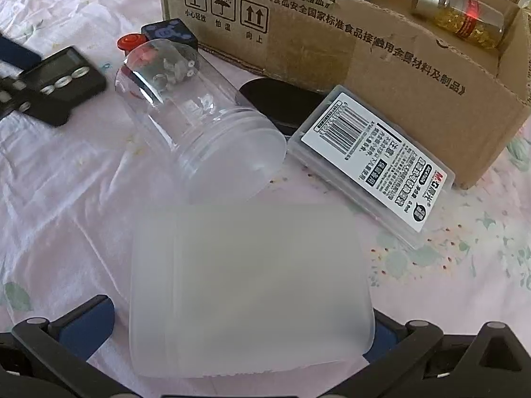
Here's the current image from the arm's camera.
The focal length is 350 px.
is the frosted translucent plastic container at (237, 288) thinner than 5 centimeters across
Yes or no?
No.
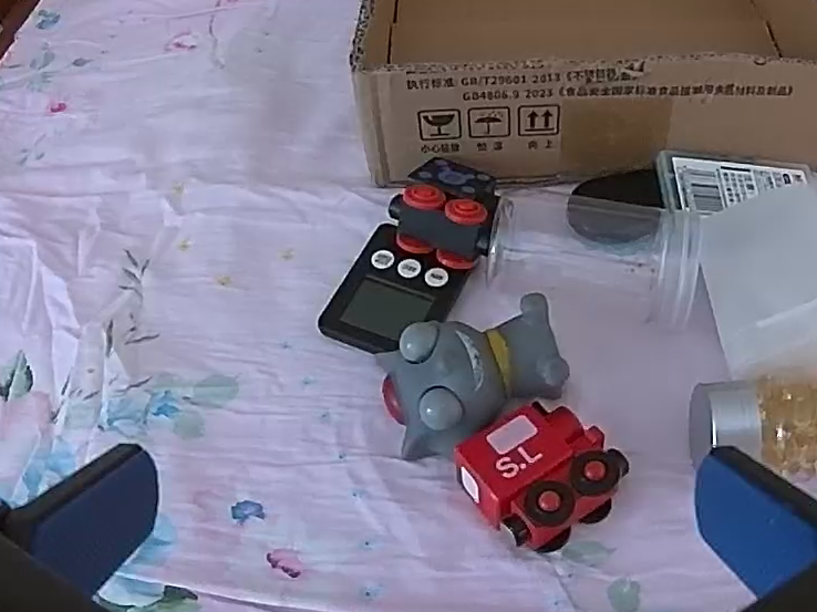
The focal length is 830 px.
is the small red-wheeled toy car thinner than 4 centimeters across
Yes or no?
No.
